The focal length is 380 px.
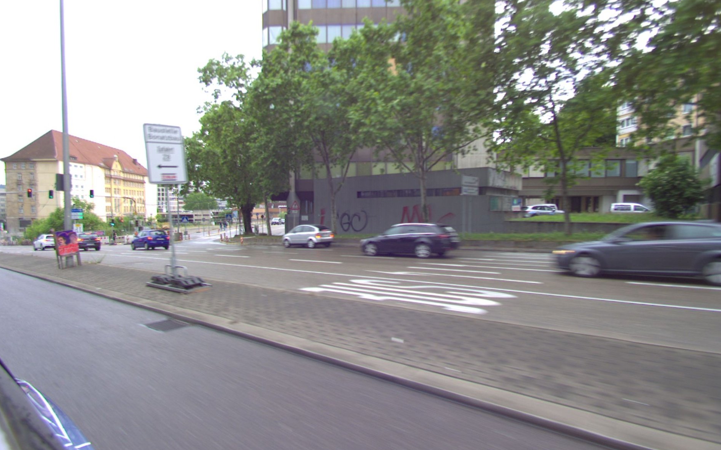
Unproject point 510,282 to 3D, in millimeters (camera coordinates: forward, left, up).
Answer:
(9000, -3501, -1301)

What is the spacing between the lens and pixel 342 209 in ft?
117

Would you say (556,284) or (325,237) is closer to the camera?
(556,284)

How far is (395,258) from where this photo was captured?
16.7 meters

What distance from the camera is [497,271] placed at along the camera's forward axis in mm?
11493

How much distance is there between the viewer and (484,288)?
8.19 metres

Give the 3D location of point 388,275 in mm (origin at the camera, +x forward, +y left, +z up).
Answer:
(10656, -779, -1367)

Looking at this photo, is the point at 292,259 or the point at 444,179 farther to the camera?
the point at 444,179

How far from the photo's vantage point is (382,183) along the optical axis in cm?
3273

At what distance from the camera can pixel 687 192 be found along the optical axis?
76.1 feet

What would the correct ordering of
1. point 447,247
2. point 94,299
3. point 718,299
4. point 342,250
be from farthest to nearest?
point 342,250
point 447,247
point 94,299
point 718,299

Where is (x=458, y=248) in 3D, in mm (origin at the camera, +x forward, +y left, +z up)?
(15165, -3899, -918)

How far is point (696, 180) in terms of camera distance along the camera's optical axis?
939 inches

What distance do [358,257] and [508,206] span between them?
1521cm

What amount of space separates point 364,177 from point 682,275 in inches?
1046

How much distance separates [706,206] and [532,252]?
18843 mm

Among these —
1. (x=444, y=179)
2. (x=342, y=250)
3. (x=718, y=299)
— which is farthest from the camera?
(x=444, y=179)

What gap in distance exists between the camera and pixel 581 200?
47406 mm

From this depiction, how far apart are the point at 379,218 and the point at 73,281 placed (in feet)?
80.2

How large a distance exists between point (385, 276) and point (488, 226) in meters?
18.8

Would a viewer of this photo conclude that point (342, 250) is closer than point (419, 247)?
No

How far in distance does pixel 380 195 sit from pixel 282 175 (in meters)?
8.52

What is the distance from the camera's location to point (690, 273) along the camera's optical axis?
8.61m
